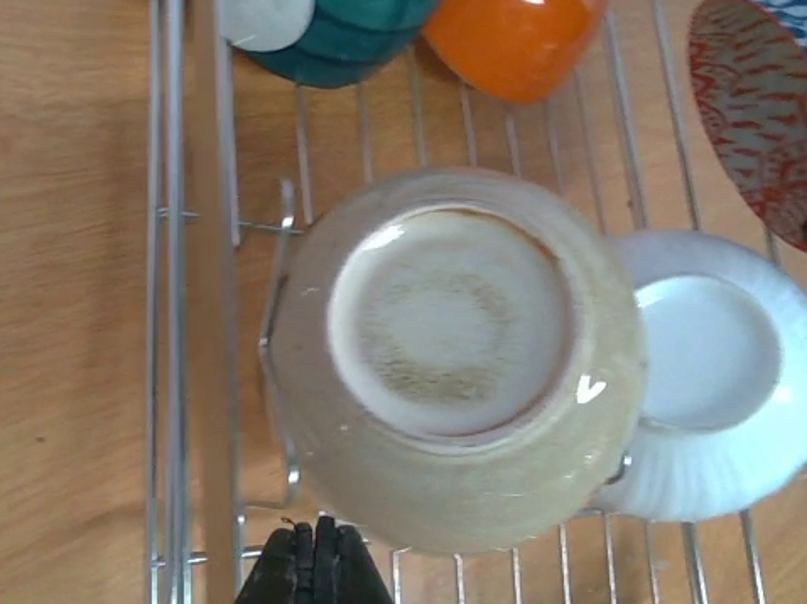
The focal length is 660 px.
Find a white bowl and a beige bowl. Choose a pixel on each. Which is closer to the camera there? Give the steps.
White bowl: at (743, 382), depth ≈ 20.8 cm
Beige bowl: at (458, 345), depth ≈ 14.7 cm
Comparison: 14.7 < 20.8
Closer to the camera: beige bowl
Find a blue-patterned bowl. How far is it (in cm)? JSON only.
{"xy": [323, 5], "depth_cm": 21.7}
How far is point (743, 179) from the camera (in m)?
0.283
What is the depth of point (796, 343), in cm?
21.3
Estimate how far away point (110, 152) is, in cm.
23.7
